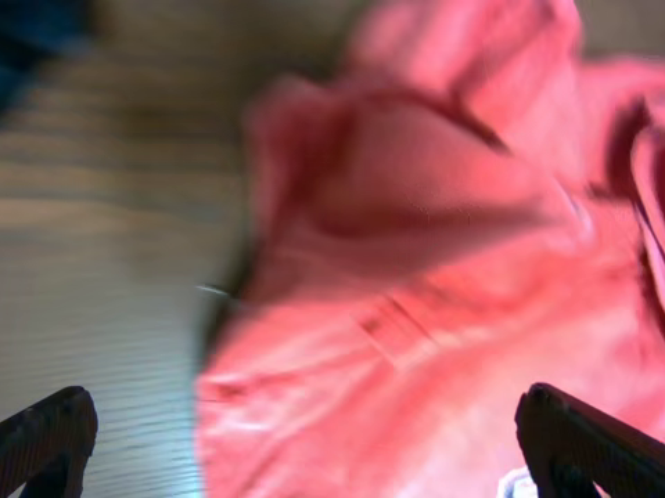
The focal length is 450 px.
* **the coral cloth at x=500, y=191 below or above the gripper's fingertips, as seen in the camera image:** above
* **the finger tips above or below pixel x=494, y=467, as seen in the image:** above
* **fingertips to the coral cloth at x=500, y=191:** 6.0 inches
